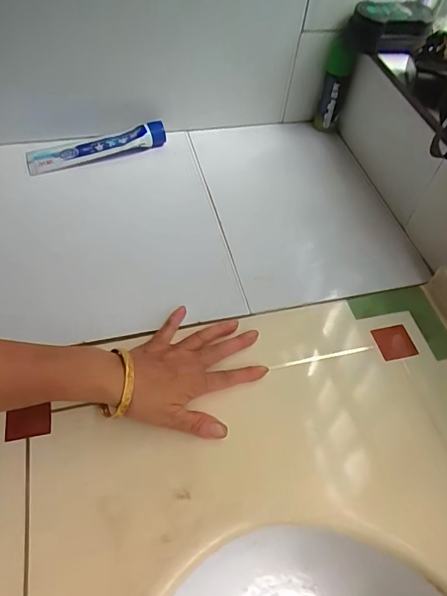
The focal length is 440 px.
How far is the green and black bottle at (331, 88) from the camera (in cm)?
67.7
